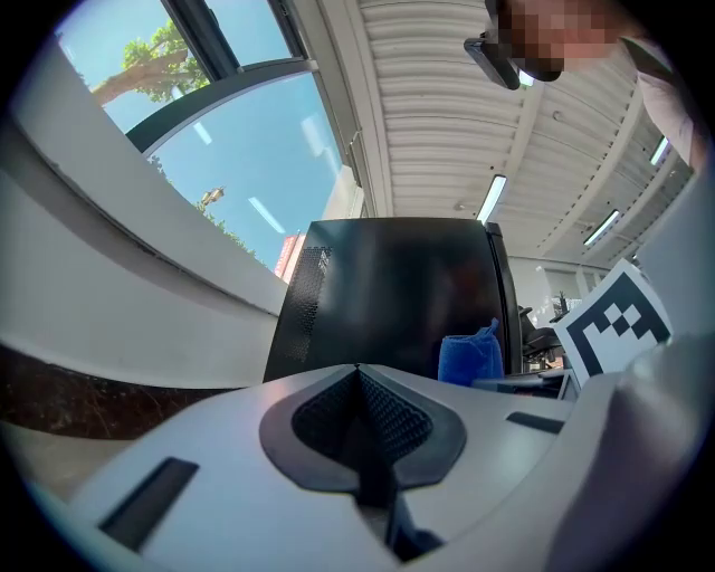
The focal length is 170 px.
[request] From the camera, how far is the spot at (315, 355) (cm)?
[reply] That's 23.2 cm.
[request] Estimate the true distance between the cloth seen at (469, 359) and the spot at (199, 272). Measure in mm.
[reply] approx 410 mm
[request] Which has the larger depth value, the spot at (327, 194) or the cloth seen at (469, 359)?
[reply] My answer is the spot at (327, 194).
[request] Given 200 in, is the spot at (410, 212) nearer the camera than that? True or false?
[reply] True.
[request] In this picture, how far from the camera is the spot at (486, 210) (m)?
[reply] Estimated at 2.251 m.
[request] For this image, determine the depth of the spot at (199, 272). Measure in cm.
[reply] I'd say 22.5 cm.
